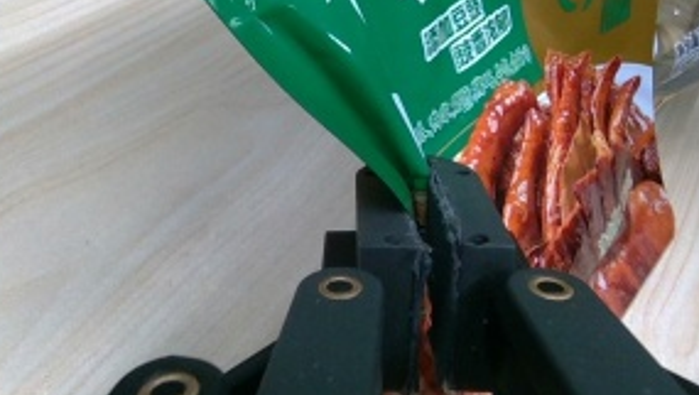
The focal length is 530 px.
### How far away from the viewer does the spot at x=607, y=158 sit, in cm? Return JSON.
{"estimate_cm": 12.7}

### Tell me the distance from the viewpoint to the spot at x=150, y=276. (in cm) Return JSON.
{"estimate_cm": 16.1}

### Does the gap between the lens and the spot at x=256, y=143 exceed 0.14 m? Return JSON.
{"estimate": true}

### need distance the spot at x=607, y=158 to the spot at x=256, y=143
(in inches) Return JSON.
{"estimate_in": 4.7}

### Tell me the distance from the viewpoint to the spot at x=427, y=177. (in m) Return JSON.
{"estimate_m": 0.101}

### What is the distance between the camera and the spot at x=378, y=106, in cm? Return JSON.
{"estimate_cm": 9.1}

